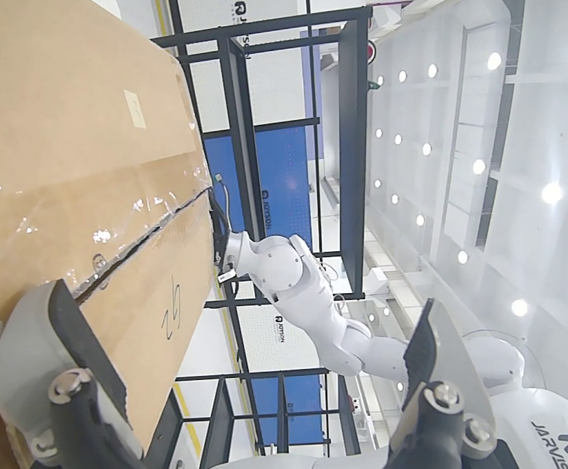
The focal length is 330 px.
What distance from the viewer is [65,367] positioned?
0.257 ft

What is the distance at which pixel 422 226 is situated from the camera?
20.256 ft

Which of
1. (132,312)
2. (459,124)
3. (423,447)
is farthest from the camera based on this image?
(459,124)

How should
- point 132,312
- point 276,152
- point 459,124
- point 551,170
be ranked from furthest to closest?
1. point 459,124
2. point 551,170
3. point 276,152
4. point 132,312

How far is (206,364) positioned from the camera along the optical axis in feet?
8.796

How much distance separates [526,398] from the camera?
0.439 metres

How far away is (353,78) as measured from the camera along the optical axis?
935mm

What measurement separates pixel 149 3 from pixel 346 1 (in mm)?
2902

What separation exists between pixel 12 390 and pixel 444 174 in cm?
625.8

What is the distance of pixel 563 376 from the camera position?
140.87 inches

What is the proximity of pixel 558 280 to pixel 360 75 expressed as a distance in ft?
14.185

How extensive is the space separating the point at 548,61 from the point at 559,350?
3390 mm

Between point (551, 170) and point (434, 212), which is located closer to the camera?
point (551, 170)

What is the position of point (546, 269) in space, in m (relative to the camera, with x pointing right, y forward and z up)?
(3.173, 4.016, -0.408)

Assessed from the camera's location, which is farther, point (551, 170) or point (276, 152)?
point (551, 170)

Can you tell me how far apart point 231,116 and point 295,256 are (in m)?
0.500

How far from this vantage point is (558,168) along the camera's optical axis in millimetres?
4059

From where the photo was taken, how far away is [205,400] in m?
2.406

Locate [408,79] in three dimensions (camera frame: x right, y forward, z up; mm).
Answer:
(2138, 6168, 2646)

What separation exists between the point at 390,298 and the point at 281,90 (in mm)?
4698

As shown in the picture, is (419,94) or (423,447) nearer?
(423,447)

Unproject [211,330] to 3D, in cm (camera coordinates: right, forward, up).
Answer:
(-67.4, 294.6, -88.4)

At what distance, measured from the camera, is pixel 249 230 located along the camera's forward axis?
3.277 ft
